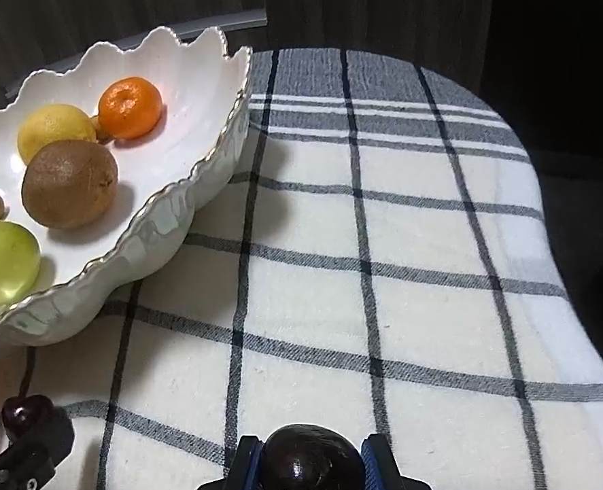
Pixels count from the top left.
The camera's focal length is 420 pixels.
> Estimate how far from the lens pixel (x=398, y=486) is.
About 8.2 centimeters from the camera.
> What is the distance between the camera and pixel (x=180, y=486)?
Roughly 13.9 centimeters.
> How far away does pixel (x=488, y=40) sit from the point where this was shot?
Depth: 66.5 centimeters.
